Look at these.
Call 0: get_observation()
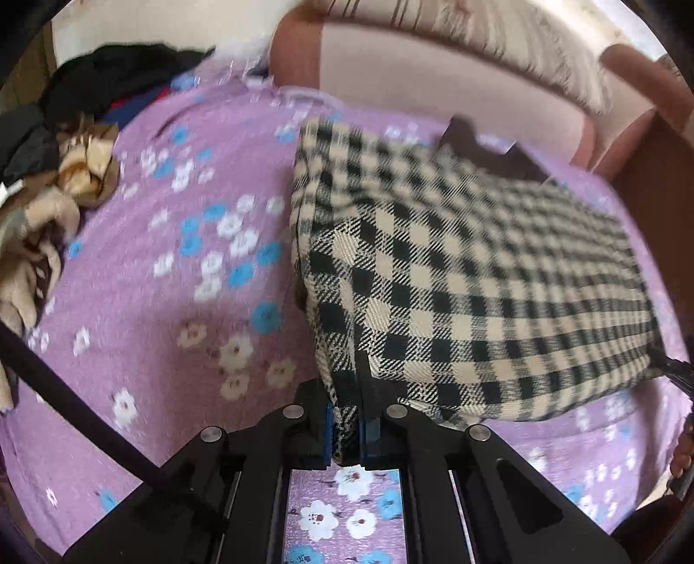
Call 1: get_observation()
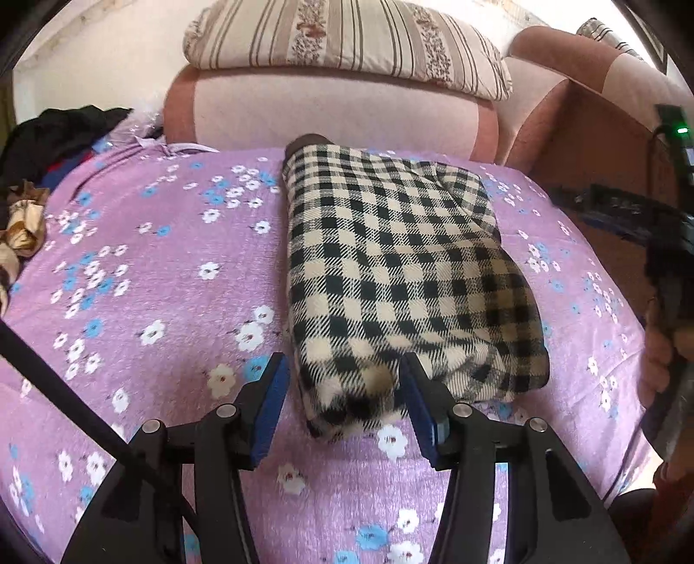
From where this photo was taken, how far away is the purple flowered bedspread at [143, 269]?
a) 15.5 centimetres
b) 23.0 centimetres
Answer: b)
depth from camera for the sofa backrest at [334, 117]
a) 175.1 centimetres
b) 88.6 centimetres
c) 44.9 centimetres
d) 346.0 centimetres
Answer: c)
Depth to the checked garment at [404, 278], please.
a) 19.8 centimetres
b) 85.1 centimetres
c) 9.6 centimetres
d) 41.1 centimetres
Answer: a)
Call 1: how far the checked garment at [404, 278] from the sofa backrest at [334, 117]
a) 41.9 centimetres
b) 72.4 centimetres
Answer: a)
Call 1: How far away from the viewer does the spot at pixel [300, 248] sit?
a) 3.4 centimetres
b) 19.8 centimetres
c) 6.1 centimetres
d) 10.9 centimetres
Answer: b)
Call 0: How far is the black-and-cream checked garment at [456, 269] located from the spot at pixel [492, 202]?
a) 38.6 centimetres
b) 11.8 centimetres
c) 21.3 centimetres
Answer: b)
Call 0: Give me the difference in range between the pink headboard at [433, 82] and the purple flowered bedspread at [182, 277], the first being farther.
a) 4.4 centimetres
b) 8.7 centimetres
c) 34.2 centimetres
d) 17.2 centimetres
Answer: d)
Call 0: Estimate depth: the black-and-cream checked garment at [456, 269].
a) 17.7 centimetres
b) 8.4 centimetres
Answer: a)
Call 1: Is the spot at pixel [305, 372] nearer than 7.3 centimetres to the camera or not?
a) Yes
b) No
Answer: b)
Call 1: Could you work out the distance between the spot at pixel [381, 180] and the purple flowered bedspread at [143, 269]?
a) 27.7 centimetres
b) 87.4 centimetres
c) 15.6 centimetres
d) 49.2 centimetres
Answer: a)
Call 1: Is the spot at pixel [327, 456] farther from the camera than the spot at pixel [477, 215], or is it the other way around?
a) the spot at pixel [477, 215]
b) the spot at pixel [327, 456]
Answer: a)
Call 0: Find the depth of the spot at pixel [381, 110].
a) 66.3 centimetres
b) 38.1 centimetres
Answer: b)
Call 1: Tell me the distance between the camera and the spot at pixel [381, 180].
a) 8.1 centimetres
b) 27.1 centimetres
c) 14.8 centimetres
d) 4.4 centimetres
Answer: b)
